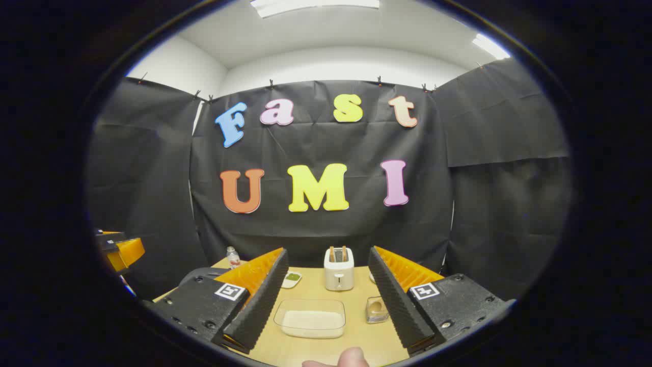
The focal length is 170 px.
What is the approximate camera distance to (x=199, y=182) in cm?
78.9

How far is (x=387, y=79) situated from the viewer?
105.3cm

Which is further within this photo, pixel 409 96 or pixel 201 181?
pixel 409 96

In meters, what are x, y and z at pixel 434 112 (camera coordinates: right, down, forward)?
(0.869, -0.688, 0.984)

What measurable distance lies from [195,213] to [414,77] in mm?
2205

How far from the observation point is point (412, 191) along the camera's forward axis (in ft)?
3.136

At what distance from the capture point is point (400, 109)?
1.002m

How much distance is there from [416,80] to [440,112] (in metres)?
0.472

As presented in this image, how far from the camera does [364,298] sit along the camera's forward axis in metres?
0.516

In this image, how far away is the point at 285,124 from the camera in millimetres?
958

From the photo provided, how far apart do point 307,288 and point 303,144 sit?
904 millimetres

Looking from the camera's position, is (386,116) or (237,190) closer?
(237,190)

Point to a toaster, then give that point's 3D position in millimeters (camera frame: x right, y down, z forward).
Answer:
(338,268), at (47, 367, 574)

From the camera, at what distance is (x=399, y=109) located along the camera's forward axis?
1.002 metres

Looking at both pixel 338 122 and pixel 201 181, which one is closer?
pixel 201 181

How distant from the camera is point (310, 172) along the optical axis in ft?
3.228

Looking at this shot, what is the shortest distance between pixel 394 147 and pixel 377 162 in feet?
0.592

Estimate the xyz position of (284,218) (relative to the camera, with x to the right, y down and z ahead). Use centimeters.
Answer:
(-25.2, 21.1, 94.0)
